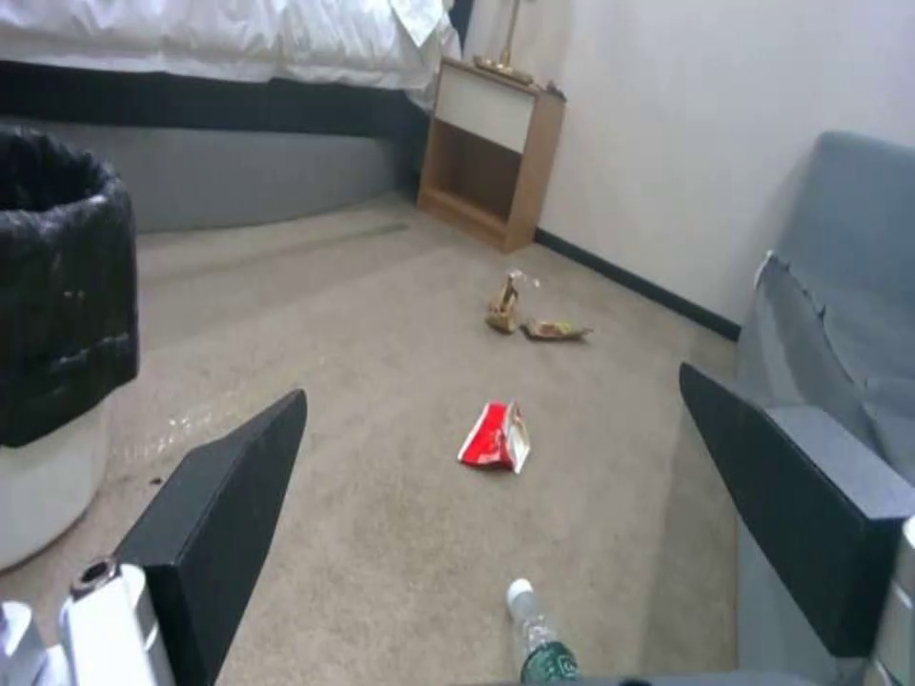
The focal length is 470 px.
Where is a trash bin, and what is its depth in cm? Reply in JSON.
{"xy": [68, 249], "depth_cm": 38.5}
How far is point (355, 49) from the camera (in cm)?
132.8
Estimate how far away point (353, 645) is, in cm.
47.9
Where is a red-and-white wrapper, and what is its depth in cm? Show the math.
Location: (497, 444)
Edges: (471, 431), (529, 440)
Span in the image = √((529 - 471)² + (440 - 431)²) = 59 px
Actual span ≈ 10.6 cm
Depth = focal length · actual span / span in the image = 470 · 10.6 / 59 = 84.4 cm
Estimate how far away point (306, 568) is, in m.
0.531
